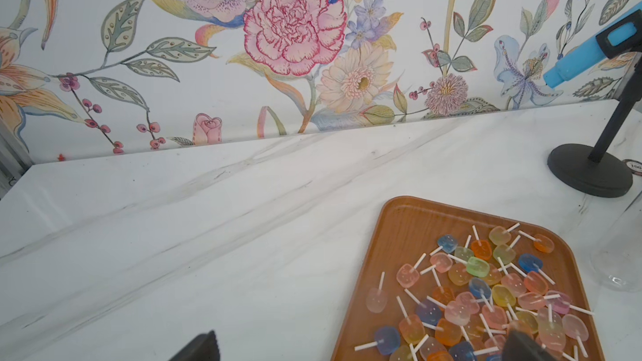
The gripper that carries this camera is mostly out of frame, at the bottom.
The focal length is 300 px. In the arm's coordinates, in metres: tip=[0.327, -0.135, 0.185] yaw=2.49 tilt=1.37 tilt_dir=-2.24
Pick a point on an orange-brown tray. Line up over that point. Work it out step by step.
Orange-brown tray: at (406, 226)
Spot straight below the gripper: below the picture
Gap right in the picture ≈ 0.062 m
Gap up in the picture ≈ 0.214 m
Picture right, in the arm's axes = (cos(yaw), sin(yaw)) = (cos(2.49), sin(2.49)) = (-0.795, 0.606)
Picture up, in the arm's axes = (-sin(yaw), cos(yaw)) = (-0.606, -0.795)
Move = gap right × picture right + gap up × picture up = 0.062 × (-0.795, 0.606) + 0.214 × (-0.606, -0.795) = (-0.179, -0.133) m
Target = tip + move = (0.327, -0.135) + (-0.179, -0.133) = (0.148, -0.268) m
Length of the move = √((-0.179)² + (-0.133)²) = 0.223 m
Lined up to begin with (within 0.02 m)? 0.223 ≥ 0.02, so no
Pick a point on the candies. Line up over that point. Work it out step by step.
Candies: at (469, 328)
Spot straight below the gripper: below the picture
Gap right in the picture ≈ 0.107 m
Gap up in the picture ≈ 0.094 m
Picture right, in the arm's axes = (cos(yaw), sin(yaw)) = (cos(2.49), sin(2.49)) = (-0.795, 0.606)
Picture up, in the arm's axes = (-sin(yaw), cos(yaw)) = (-0.606, -0.795)
Move = gap right × picture right + gap up × picture up = 0.107 × (-0.795, 0.606) + 0.094 × (-0.606, -0.795) = (-0.142, -0.010) m
Target = tip + move = (0.327, -0.135) + (-0.142, -0.010) = (0.185, -0.145) m
Length of the move = √((-0.142)² + (-0.010)²) = 0.142 m
Lined up to begin with (within 0.02 m)? 0.142 ≥ 0.02, so no
